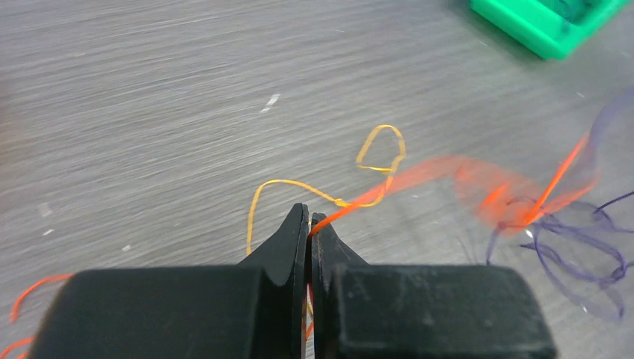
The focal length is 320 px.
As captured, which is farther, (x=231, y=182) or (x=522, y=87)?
(x=522, y=87)

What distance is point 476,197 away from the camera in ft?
0.88

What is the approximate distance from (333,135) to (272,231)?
9.7 centimetres

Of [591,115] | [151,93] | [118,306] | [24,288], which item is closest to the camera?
[118,306]

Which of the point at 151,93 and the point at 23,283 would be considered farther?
the point at 151,93

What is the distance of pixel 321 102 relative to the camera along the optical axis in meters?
0.29

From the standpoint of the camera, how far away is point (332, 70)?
1.006 feet

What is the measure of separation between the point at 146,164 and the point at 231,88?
9.7 cm

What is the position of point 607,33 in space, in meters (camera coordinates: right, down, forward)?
(0.332, -0.168, 0.366)

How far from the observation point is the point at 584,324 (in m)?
0.23

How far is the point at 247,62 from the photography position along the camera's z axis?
30.1 centimetres

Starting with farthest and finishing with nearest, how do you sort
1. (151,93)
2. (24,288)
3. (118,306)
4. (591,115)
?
(591,115)
(151,93)
(24,288)
(118,306)

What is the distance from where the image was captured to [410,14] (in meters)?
0.35

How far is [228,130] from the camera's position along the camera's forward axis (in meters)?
0.27

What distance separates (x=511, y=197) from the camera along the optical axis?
27.0 centimetres

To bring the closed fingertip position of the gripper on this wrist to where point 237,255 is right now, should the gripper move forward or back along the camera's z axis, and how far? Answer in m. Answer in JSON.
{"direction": "forward", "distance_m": 0.081}

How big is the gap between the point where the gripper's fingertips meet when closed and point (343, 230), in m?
0.10

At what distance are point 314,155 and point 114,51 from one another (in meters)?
0.21

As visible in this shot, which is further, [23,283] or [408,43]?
[408,43]

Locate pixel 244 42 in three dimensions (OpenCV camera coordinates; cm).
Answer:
(-7.0, -13.3, 31.0)

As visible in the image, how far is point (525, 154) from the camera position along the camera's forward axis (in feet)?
0.95

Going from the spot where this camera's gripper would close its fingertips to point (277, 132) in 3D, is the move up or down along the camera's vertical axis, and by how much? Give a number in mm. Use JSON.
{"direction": "up", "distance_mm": 59}

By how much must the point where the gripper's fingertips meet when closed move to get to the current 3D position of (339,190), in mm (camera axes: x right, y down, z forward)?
(21, -10, 109)

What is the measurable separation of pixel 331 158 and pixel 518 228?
0.530 feet

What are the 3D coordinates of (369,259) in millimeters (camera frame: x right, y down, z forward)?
(39, 58, 239)

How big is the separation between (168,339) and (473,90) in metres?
0.34

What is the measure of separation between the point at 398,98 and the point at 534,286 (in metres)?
0.19
